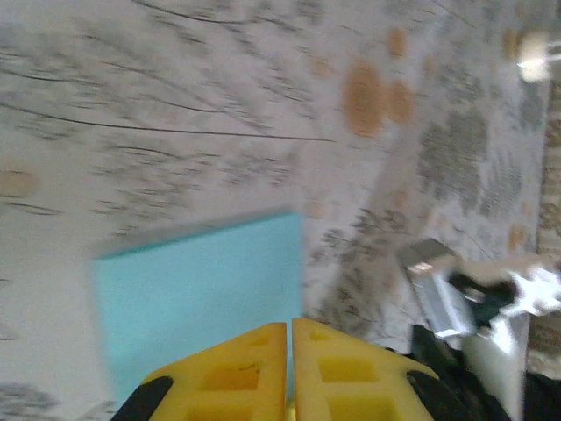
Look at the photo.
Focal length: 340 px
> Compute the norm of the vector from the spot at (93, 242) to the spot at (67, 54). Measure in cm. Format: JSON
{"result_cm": 6.2}
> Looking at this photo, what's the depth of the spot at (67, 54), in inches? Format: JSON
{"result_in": 4.2}
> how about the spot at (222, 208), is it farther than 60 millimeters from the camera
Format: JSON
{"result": true}
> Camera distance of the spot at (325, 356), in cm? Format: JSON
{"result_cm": 7.1}
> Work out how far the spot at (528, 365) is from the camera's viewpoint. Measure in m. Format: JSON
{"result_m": 0.612}
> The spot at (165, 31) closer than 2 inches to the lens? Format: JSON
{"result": false}
